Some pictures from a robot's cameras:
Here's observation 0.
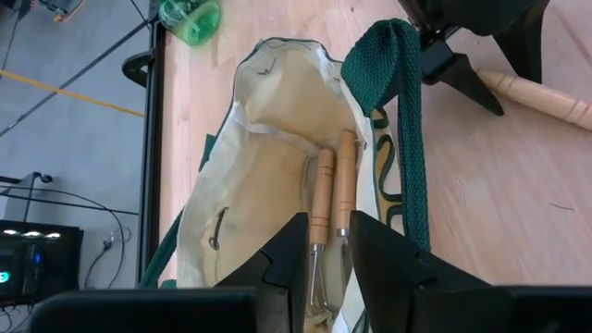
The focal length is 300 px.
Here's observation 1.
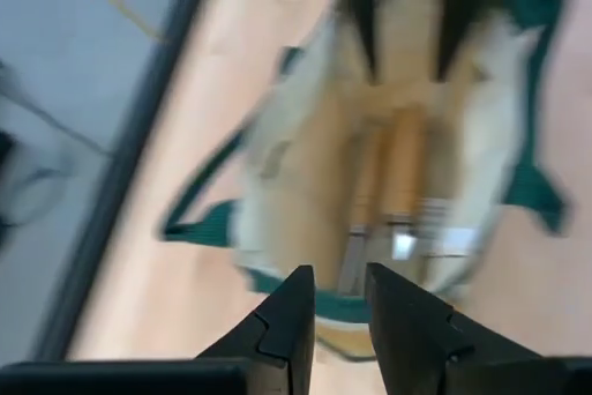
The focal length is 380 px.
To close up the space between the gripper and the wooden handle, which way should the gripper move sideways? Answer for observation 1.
right
